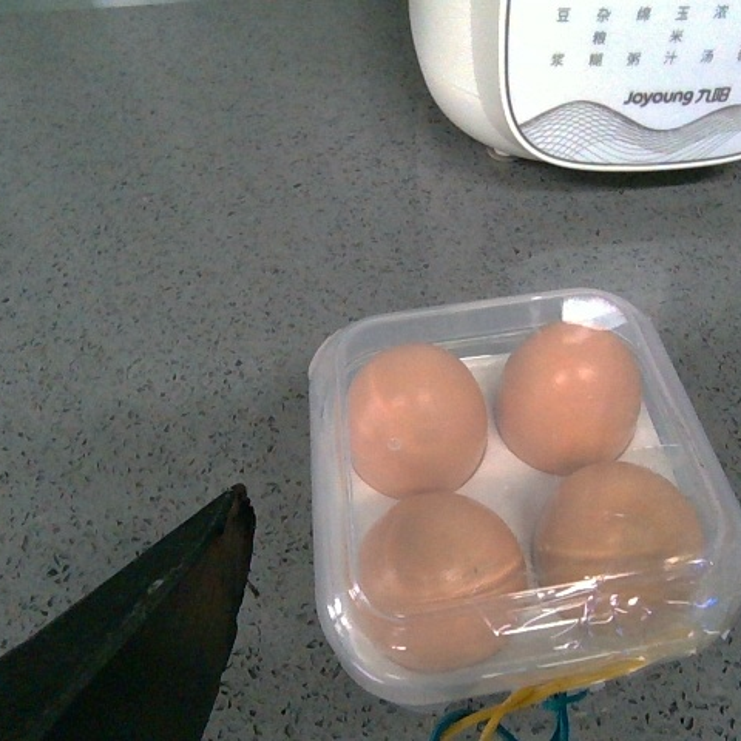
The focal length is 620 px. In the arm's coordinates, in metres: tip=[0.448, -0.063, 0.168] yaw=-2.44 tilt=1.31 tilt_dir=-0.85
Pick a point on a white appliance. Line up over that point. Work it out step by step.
White appliance: at (567, 84)
Spot straight below the gripper: (499, 606)
Error right in the picture ≈ 0.037 m
Error up in the picture ≈ 0.202 m
Picture right, in the arm's axes = (cos(yaw), sin(yaw)) = (cos(-2.44), sin(-2.44)) = (-0.764, -0.645)
Picture up, in the arm's axes = (-sin(yaw), cos(yaw)) = (0.645, -0.764)
Move = error right × picture right + error up × picture up = 0.037 × (-0.764, -0.645) + 0.202 × (0.645, -0.764) = (0.102, -0.178) m
New position = tip + move = (0.448, -0.063) + (0.102, -0.178) = (0.550, -0.241) m
Distance to move = √(0.102² + (-0.178)²) = 0.205 m
Lined up before moving (within 0.02 m)? 0.205 ≥ 0.02, so no
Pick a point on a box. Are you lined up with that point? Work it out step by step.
Box: at (558, 632)
Spot straight below the gripper: (499, 606)
Error right in the picture ≈ 0.013 m
Error up in the picture ≈ 0.000 m
Picture right, in the arm's axes = (cos(yaw), sin(yaw)) = (cos(-2.44), sin(-2.44)) = (-0.764, -0.645)
Picture up, in the arm's axes = (-sin(yaw), cos(yaw)) = (0.645, -0.764)
Move = error right × picture right + error up × picture up = 0.013 × (-0.764, -0.645) + 0.000 × (0.645, -0.764) = (-0.010, -0.008) m
New position = tip + move = (0.448, -0.063) + (-0.010, -0.008) = (0.438, -0.071) m
Distance to move = √((-0.010)² + (-0.008)²) = 0.013 m
Lined up (within 0.02 m)? 0.013 < 0.02, so yes
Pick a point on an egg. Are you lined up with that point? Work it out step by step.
Egg: at (567, 408)
Spot straight below the gripper: (499, 606)
Error right in the picture ≈ 0.020 m
Error up in the picture ≈ 0.051 m
Picture right, in the arm's axes = (cos(yaw), sin(yaw)) = (cos(-2.44), sin(-2.44)) = (-0.764, -0.645)
Picture up, in the arm's axes = (-sin(yaw), cos(yaw)) = (0.645, -0.764)
Move = error right × picture right + error up × picture up = 0.020 × (-0.764, -0.645) + 0.051 × (0.645, -0.764) = (0.018, -0.052) m
New position = tip + move = (0.448, -0.063) + (0.018, -0.052) = (0.466, -0.115) m
Distance to move = √(0.018² + (-0.052)²) = 0.055 m
Lined up (within 0.02 m)? 0.055 ≥ 0.02, so no
